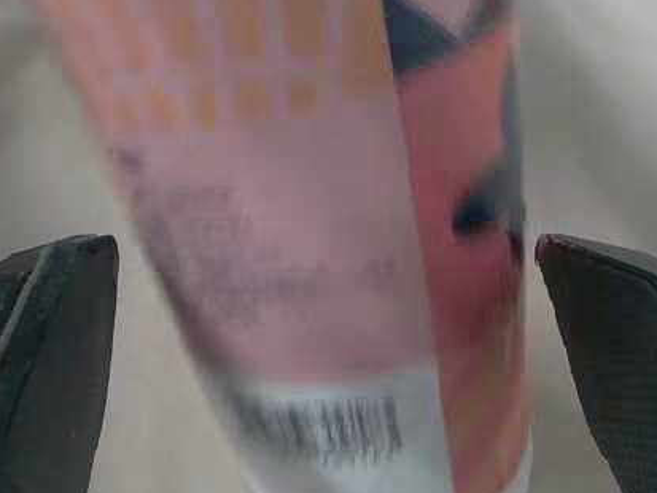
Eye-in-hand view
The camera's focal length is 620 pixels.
[request] 40 millimetres: is pixel [506, 439] farther than that from the camera? True or false?
[reply] True.
[request] Camera-to-pixel [0, 347] range? Tell me briefly.
[reply] The camera sees pixel [0, 347] at a depth of 60 millimetres.
[request] Is pixel [0, 357] located more distant from the camera compared to pixel [395, 366]? True or false?
[reply] False.
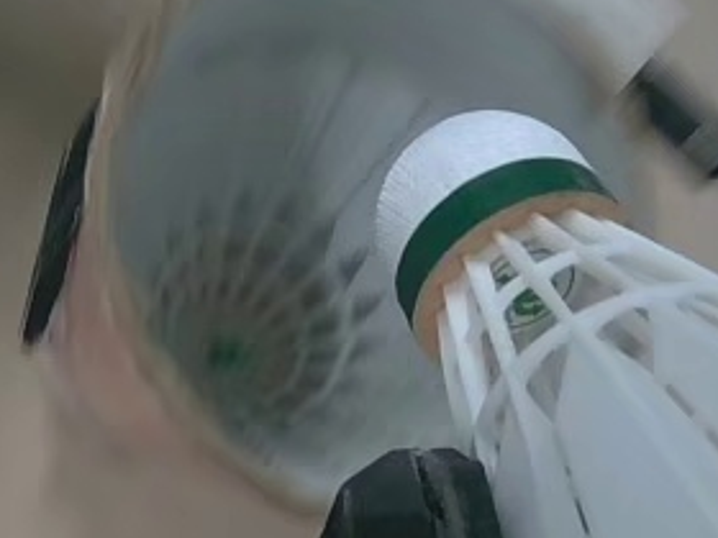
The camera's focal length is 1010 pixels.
[request] 200 millimetres: is pixel [455, 334] farther than that from the camera? True or false?
[reply] False.
[request] Camera-to-pixel [480, 400] range? Tell me briefly.
[reply] The camera sees pixel [480, 400] at a depth of 83 millimetres.
[request] Is pixel [75, 449] located more distant from the camera compared to pixel [532, 247]? True or false?
[reply] True.
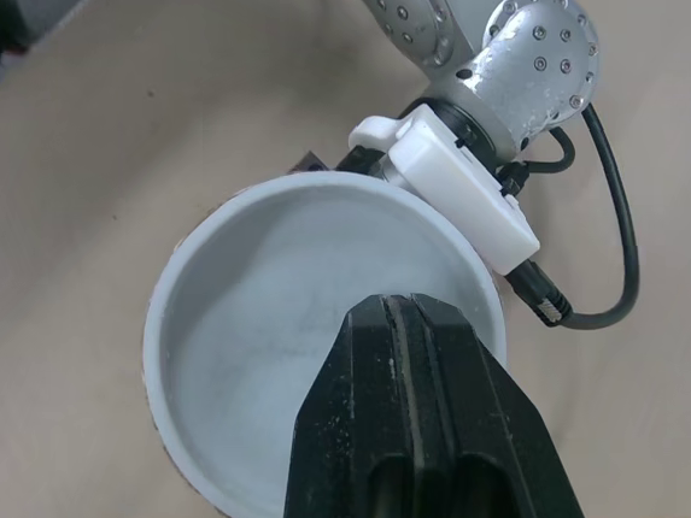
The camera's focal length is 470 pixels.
[request] 300 millimetres: is pixel [133, 99] farther than that from the camera? True or false?
[reply] False.
[request] Camera-to-pixel [31, 328] range? Tell me briefly.
[reply] The camera sees pixel [31, 328] at a depth of 191 millimetres.
[request] Is pixel [392, 25] located more distant from the camera compared to pixel [334, 194]? True or false?
[reply] True.
